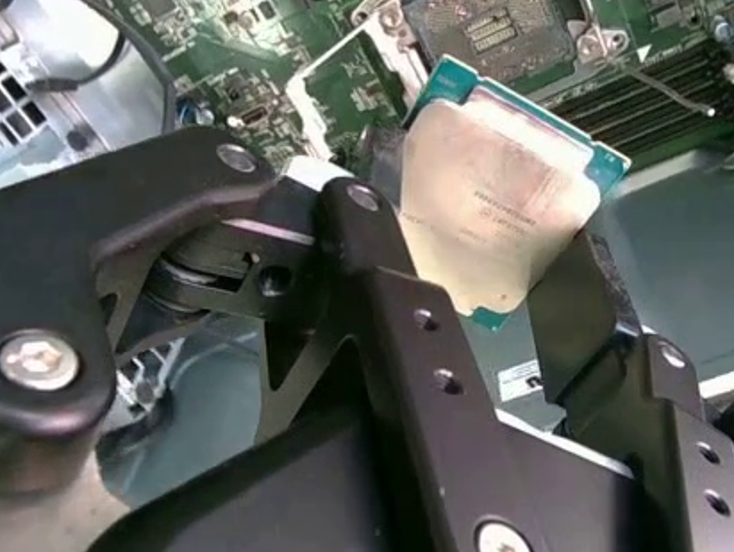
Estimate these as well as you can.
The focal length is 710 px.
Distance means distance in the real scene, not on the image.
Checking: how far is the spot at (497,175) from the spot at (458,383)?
0.069 metres

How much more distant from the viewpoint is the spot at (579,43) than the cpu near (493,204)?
0.147 metres

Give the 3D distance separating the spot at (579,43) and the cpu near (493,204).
0.180 metres

